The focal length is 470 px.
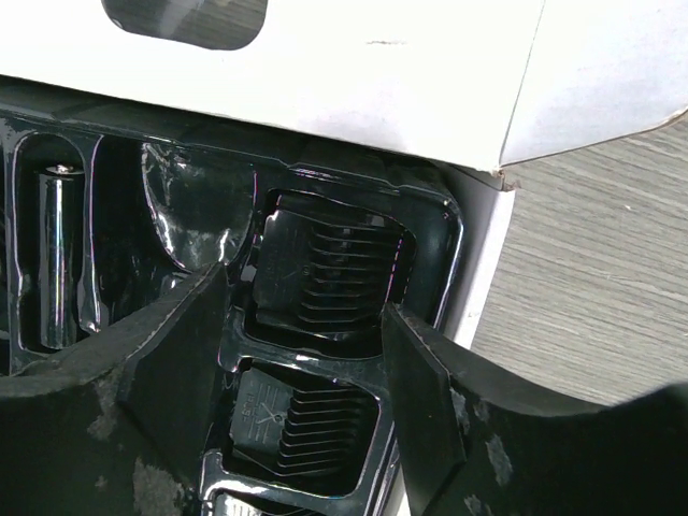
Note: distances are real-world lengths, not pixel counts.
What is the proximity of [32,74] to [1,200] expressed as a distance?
2.49 inches

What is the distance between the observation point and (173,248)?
177 mm

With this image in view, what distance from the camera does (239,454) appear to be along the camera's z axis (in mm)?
177

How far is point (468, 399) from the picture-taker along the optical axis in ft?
0.244

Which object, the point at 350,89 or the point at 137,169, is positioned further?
the point at 137,169

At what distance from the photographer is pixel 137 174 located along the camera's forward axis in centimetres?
15.5

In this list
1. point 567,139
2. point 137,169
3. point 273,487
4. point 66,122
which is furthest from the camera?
point 273,487

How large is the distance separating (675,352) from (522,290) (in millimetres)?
75

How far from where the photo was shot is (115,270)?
15.9 centimetres

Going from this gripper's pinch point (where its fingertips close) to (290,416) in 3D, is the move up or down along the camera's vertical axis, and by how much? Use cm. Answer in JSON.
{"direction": "down", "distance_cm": 4.1}

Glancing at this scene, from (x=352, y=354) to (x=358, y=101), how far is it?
8.2 cm

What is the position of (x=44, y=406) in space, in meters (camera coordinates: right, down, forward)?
(-0.031, 0.015, 0.045)

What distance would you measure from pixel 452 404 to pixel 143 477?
0.170ft

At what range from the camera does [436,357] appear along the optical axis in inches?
3.86

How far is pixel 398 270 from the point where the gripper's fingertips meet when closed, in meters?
0.035

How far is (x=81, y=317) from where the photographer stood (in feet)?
0.518

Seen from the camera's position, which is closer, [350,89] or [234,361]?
[350,89]

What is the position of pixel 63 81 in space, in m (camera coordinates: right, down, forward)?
(-0.078, -0.049, 0.123)

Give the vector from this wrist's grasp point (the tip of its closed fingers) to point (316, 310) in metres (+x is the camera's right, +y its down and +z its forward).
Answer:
(0.005, 0.000, 0.009)

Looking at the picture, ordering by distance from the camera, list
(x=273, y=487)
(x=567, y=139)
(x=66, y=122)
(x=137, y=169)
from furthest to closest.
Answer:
1. (x=273, y=487)
2. (x=137, y=169)
3. (x=66, y=122)
4. (x=567, y=139)

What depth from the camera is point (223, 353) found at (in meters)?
0.161

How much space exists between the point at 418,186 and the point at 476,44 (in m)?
0.040

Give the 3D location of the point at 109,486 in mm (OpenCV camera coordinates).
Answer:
(-33, 32, 63)

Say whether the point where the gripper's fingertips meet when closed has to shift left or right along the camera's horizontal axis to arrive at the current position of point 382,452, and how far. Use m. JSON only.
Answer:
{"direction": "right", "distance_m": 0.028}

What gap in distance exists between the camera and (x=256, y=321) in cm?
15.9

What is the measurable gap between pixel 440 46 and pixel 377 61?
0.016 meters

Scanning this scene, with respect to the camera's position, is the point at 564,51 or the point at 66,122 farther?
the point at 66,122
